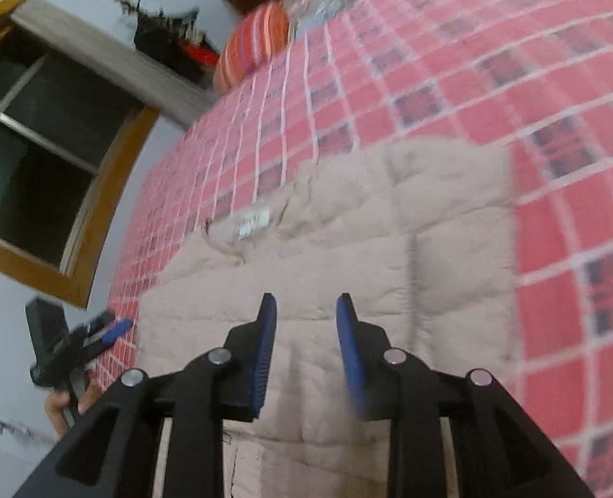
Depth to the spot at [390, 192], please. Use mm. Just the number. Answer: 219
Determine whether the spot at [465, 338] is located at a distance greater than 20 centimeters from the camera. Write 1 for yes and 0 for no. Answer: 0
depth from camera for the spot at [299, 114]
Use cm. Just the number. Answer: 38.2
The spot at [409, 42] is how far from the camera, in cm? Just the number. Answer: 28.6
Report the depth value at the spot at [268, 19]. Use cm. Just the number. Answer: 118.7
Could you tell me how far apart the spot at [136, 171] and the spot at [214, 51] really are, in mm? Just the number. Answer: 1295
